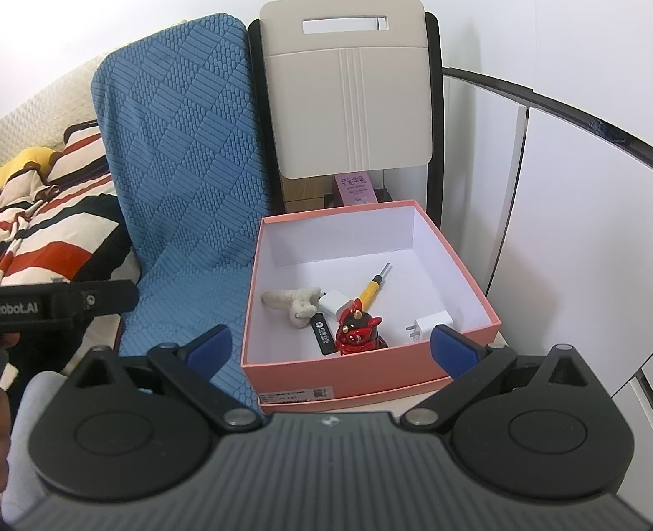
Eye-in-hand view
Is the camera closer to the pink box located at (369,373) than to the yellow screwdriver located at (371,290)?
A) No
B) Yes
B
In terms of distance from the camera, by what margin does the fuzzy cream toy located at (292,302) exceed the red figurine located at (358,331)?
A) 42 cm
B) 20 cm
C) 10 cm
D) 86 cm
C
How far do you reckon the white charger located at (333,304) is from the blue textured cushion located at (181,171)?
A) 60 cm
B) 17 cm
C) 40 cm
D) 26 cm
C
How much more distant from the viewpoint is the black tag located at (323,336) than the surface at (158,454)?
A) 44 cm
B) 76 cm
A
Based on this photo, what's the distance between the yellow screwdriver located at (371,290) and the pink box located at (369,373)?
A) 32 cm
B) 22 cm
B
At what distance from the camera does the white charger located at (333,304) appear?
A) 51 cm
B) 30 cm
A
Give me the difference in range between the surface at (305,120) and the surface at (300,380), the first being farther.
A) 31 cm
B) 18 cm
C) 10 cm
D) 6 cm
B
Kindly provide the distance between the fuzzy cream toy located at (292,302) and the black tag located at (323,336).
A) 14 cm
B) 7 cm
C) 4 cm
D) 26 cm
B
